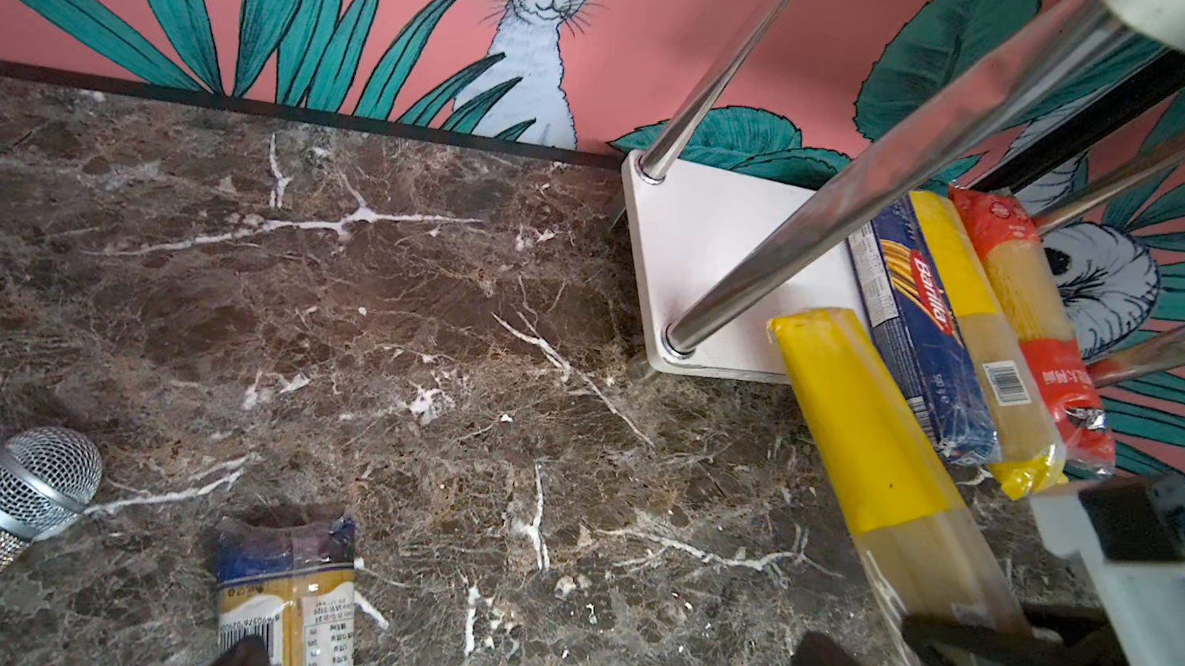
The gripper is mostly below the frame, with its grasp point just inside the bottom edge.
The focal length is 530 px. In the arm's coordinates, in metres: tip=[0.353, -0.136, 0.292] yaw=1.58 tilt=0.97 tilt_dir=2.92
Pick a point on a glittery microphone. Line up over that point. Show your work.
Glittery microphone: at (37, 481)
Where the gripper would land: (383, 655)
Gap right in the picture ≈ -0.183 m
Gap up in the picture ≈ 0.076 m
Picture right, in the arm's axes = (cos(yaw), sin(yaw)) = (cos(1.58), sin(1.58)) = (-0.009, 1.000)
Picture up, in the arm's axes = (-sin(yaw), cos(yaw)) = (-1.000, -0.009)
Move = gap right * picture right + gap up * picture up = -0.183 * (-0.009, 1.000) + 0.076 * (-1.000, -0.009) = (-0.074, -0.184) m
Goal = tip + move = (0.353, -0.136) + (-0.074, -0.184) = (0.279, -0.320) m
Distance to move = sqrt((-0.074)^2 + (-0.184)^2) = 0.198 m
Lined up before the move (within 0.02 m)? 0.198 >= 0.02, so no
